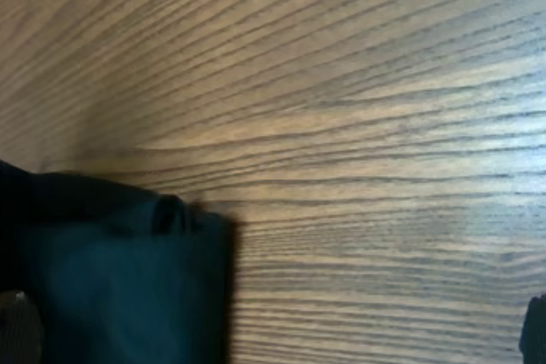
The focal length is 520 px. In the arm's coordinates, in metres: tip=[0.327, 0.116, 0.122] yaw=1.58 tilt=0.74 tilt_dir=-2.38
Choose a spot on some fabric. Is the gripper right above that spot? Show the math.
Fabric: pixel (116, 257)
Spot straight below the gripper: (456, 241)
Error right in the picture ≈ -0.157 m
Error up in the picture ≈ -0.016 m
Picture right, in the arm's axes = (cos(yaw), sin(yaw)) = (cos(1.58), sin(1.58)) = (-0.009, 1.000)
Picture up, in the arm's axes = (-sin(yaw), cos(yaw)) = (-1.000, -0.009)
Move = error right × picture right + error up × picture up = -0.157 × (-0.009, 1.000) + (-0.016) × (-1.000, -0.009) = (0.017, -0.157) m
Target = tip + move = (0.327, 0.116) + (0.017, -0.157) = (0.344, -0.041) m
Length of the move = √(0.017² + (-0.157)²) = 0.158 m
Lined up (within 0.02 m)? 0.158 ≥ 0.02, so no
